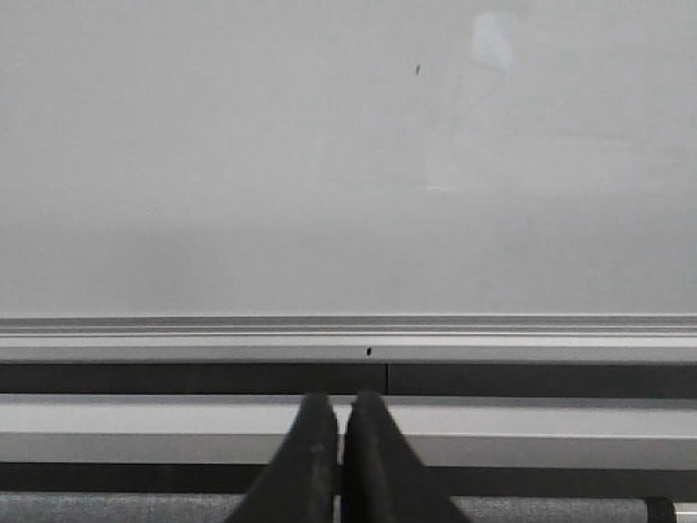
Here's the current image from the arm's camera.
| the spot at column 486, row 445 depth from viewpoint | 0.32 m |
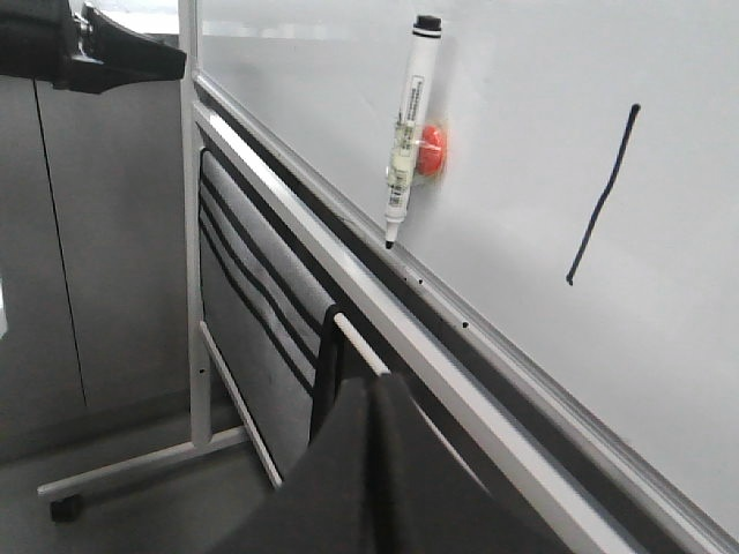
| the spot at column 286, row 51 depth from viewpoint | 0.50 m |
